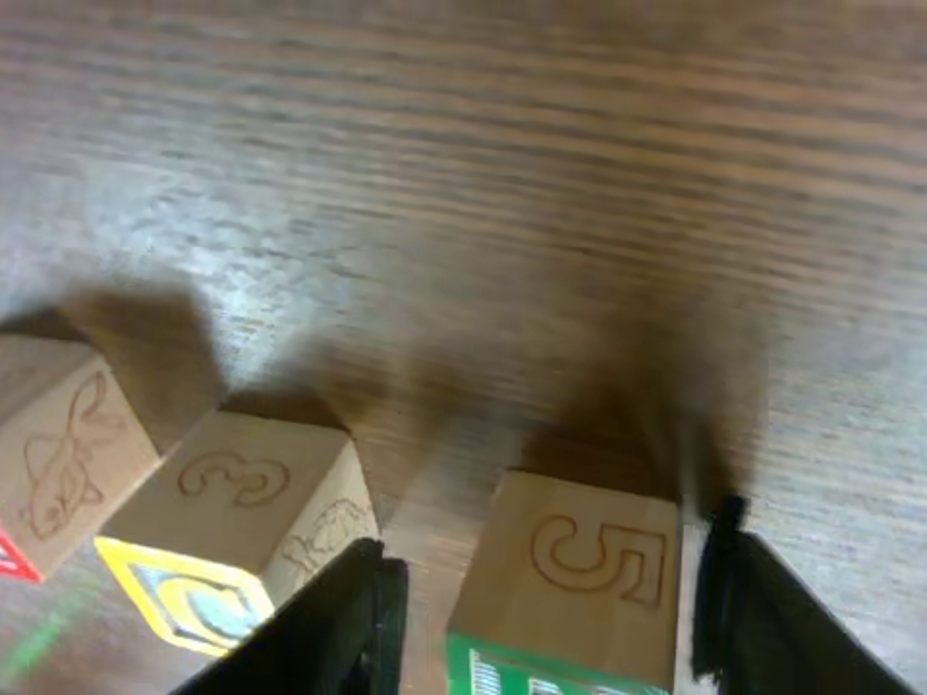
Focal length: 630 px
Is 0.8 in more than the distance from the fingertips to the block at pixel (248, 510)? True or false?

False

